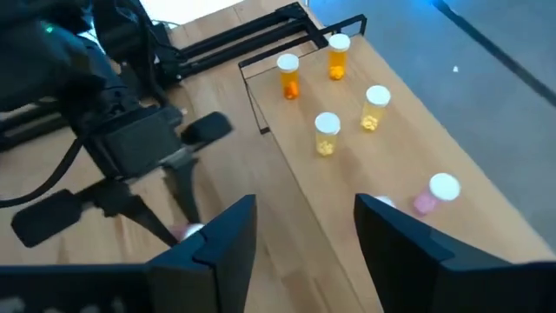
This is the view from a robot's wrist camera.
Which edge of the image, left or right, is the pink bottle at pixel (443, 190) closer to than the gripper is?
Right
If the robot exchanged the positions of the yellow bottle at pixel (288, 61) and the pink bottle at pixel (443, 190), would the yellow bottle at pixel (288, 61) appear on the left or right of the pink bottle at pixel (443, 190)?
Right
When handing tools across in bottom-to-top image order, which of the yellow bottle at pixel (288, 61) or the pink bottle at pixel (443, 190) passes over first?
The pink bottle
